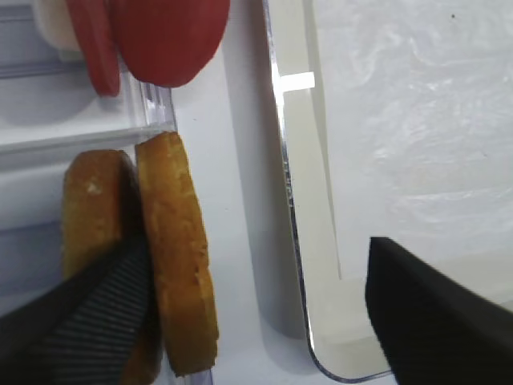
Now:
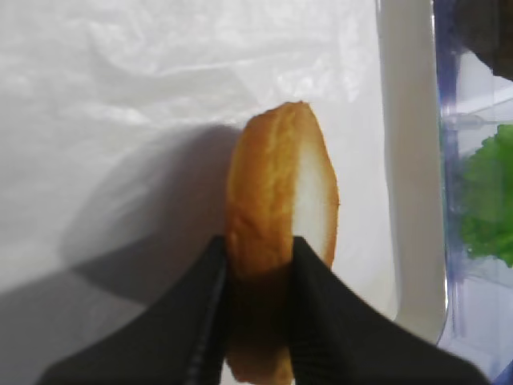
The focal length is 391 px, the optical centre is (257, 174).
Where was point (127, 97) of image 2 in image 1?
[421, 77]
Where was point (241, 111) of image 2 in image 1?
[484, 89]
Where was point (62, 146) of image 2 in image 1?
[389, 100]
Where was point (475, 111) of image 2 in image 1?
out of view
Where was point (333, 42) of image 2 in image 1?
out of view
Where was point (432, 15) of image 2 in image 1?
out of view
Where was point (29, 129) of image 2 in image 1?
[377, 90]
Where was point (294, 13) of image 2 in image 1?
out of view
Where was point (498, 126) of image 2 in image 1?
out of view
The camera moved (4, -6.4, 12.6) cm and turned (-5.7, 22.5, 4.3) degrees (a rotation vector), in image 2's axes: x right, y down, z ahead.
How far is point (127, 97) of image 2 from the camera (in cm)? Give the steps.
In image 1: (421, 77)
Lens distortion: small
Without the rotation = (421, 77) rotated by (5.7, -22.5, -4.3) degrees = (252, 37)
Parallax in x = 252 − 127 = 125 px
Pixels from centre = 252 − 257 = -5 px
Depth = (focal length × move right − pixels from centre × move ahead) ÷ parallax = (391 × 4 − (-5) × 12.6) ÷ 125 = (1564 − (-63)) ÷ 125 = 1627 ÷ 125 = 13.0 cm
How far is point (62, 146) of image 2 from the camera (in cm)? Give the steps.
In image 1: (389, 100)
Lens distortion: small
Without the rotation = (389, 100) rotated by (5.7, -22.5, -4.3) degrees = (225, 59)
Parallax in x = 225 − 62 = 163 px
Pixels from centre = 225 − 257 = -32 px
Depth = (focal length × move right − pixels from centre × move ahead) ÷ parallax = (391 × 4 − (-32) × 12.6) ÷ 163 = (1564 − (-403.2)) ÷ 163 = 1967.2 ÷ 163 = 12.1 cm
